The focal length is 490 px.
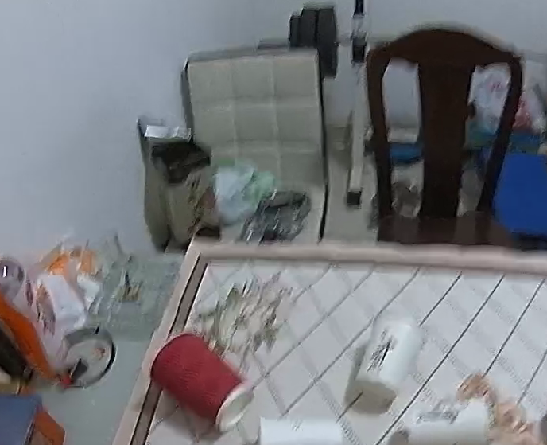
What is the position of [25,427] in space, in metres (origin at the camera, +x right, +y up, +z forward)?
(-0.270, -0.202, 0.440)

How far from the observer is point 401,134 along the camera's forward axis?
2.419 metres

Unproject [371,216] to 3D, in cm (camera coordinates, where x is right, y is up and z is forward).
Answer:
(40.3, 3.2, 201.0)

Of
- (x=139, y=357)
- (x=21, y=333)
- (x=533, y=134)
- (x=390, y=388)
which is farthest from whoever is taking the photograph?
(x=533, y=134)

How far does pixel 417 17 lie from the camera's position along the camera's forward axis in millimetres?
2105

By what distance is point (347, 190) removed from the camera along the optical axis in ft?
7.128

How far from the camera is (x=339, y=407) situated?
22.02 inches

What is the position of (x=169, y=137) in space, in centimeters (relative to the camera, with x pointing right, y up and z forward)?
(-26.5, 22.7, 123.9)

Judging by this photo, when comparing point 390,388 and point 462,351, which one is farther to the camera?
point 462,351

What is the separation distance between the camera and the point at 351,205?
208.8 cm

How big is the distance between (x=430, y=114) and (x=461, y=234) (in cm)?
35.6

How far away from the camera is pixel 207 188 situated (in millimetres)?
1242

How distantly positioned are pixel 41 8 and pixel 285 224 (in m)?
0.852

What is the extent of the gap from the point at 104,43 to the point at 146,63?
21.6cm

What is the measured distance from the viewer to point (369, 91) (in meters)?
1.221

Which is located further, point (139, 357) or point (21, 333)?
point (139, 357)

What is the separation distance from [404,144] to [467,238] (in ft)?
3.606

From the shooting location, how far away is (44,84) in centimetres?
81.1

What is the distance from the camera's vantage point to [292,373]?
1.994 ft

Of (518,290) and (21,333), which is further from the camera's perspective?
(518,290)

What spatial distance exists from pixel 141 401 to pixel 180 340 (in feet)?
0.387

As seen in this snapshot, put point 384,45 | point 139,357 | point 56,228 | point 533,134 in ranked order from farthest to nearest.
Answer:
1. point 533,134
2. point 384,45
3. point 56,228
4. point 139,357

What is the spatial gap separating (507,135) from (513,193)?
541mm
